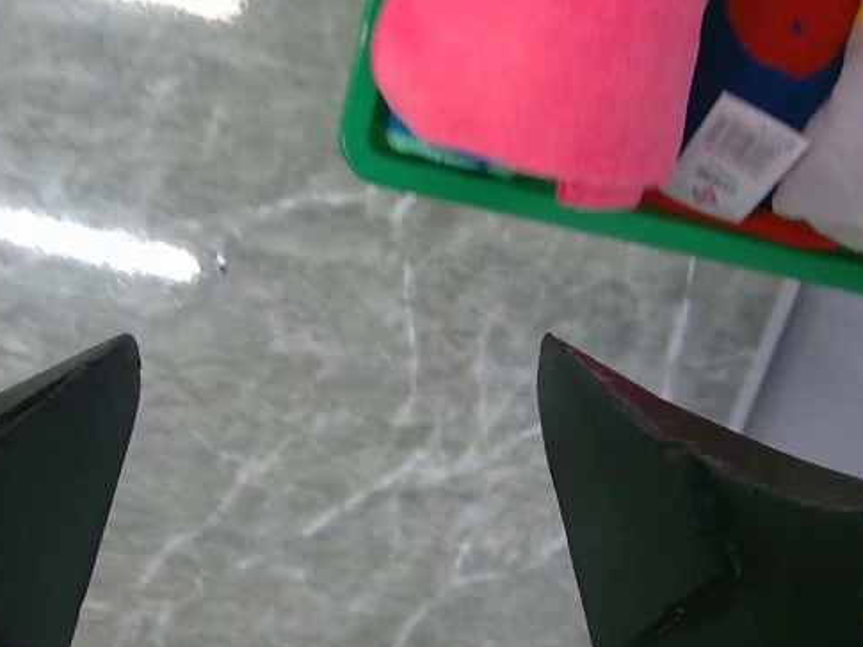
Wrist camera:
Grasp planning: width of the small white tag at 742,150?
3.1 centimeters
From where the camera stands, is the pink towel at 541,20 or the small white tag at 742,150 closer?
the pink towel
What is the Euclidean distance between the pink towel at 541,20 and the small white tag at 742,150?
9.1 centimeters
